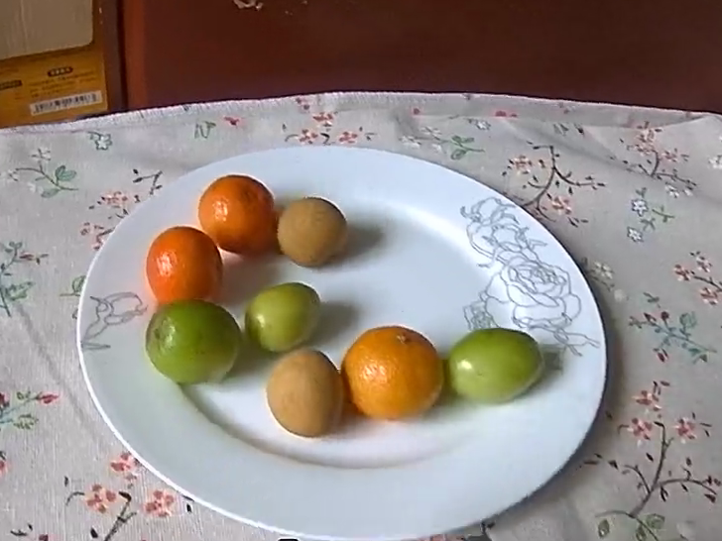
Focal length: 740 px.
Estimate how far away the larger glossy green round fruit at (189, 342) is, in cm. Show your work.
Real size ≈ 3.3 cm
Opposite edges: (145, 342), (240, 342)
Size in the image = 240 - 145 = 95 px
Depth = focal length × real size / size in the image = 740 × 3.3 / 95 = 25.7 cm
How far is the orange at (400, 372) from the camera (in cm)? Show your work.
Real size ≈ 3.4 cm
Opposite edges: (342, 372), (442, 372)
Size in the image = 442 - 342 = 100 px
Depth = focal length × real size / size in the image = 740 × 3.4 / 100 = 25.2 cm
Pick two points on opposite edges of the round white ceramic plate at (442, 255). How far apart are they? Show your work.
Real size ≈ 20.4 cm
Opposite edges: (79, 344), (604, 344)
Size in the image = 604 - 79 = 525 px
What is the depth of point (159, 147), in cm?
35.3
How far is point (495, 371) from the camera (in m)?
0.260
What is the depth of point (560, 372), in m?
0.282
